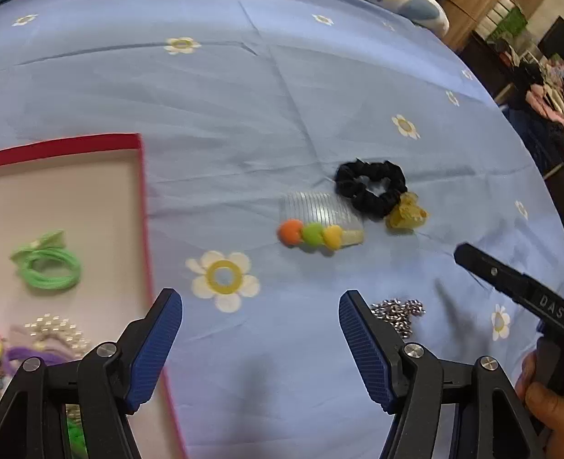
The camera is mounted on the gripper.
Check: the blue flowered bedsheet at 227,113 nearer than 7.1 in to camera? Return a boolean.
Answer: false
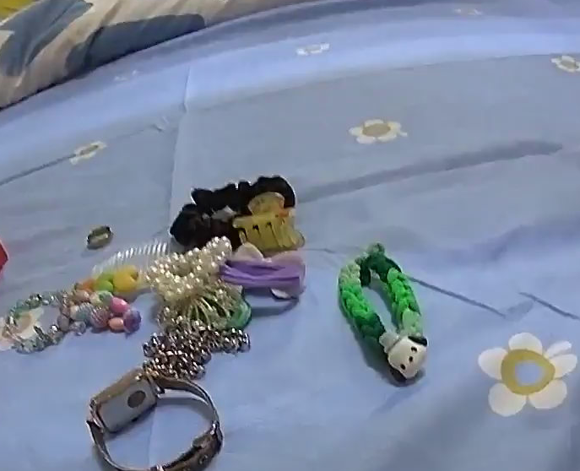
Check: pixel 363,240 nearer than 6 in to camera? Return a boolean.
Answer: false
